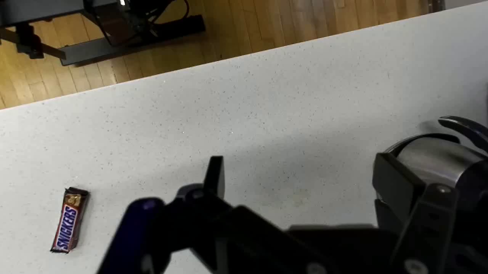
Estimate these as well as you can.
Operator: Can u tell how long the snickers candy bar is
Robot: About 11.1cm.
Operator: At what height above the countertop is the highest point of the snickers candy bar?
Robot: About 2.1cm.
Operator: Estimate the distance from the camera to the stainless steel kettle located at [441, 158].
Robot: About 50.4cm.
